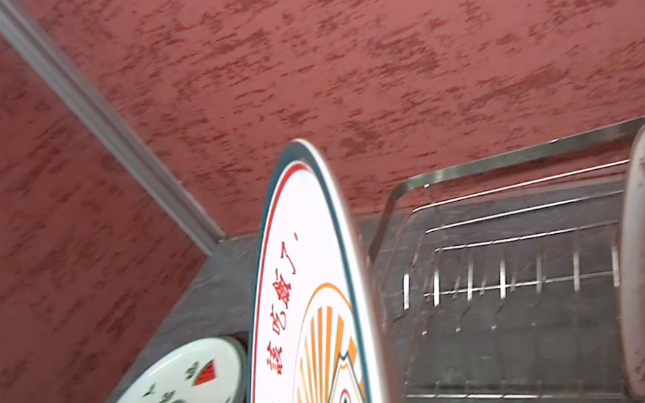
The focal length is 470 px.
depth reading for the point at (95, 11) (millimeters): 714
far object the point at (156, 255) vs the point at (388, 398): point at (156, 255)
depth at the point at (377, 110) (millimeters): 605
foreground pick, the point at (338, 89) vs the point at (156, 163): point at (338, 89)
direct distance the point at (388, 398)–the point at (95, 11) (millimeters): 764
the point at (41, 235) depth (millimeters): 789
